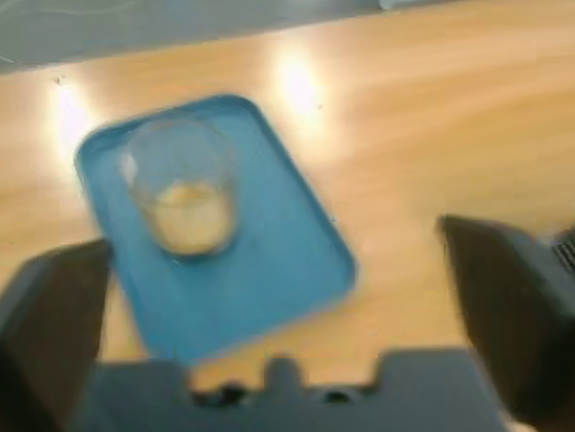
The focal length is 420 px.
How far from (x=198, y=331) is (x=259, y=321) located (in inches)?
1.75

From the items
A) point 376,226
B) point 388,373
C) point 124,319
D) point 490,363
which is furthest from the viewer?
point 376,226

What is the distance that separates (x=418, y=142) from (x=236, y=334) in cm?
24.6

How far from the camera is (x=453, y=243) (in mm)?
112

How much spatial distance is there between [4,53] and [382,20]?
5.398 feet

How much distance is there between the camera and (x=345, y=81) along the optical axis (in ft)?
1.47

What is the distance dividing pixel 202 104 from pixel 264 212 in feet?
0.42

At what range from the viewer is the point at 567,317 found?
71 millimetres

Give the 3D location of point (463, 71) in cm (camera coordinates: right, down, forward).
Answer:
(18.1, -14.6, 46.3)

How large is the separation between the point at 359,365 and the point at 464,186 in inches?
7.47

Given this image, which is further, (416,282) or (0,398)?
(416,282)

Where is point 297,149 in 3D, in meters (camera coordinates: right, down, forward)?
(0.009, -0.059, 0.394)

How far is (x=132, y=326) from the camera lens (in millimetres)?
290

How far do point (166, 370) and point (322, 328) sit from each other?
25.6 cm

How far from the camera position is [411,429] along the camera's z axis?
0.05 metres

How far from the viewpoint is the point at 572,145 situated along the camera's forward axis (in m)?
0.41

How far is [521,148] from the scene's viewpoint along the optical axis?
40.7 centimetres

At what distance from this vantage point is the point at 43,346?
7.9cm

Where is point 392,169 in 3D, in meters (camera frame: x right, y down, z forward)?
(0.093, -0.040, 0.386)

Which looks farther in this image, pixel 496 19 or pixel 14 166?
pixel 496 19

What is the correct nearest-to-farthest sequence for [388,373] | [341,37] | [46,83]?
[388,373] → [46,83] → [341,37]

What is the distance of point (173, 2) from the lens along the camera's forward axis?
182.6cm

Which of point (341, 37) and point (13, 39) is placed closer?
point (341, 37)
